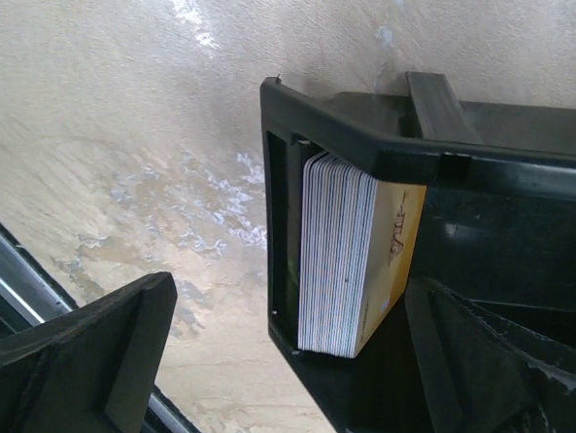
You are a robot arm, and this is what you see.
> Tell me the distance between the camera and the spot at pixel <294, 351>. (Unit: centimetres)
17.2 centimetres.
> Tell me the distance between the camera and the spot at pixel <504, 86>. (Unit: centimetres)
15.3 centimetres.
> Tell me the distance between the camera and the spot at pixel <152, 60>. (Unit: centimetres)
17.3 centimetres.
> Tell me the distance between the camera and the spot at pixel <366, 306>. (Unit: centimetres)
15.7 centimetres.
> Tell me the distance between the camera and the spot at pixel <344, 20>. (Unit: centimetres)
15.2 centimetres.
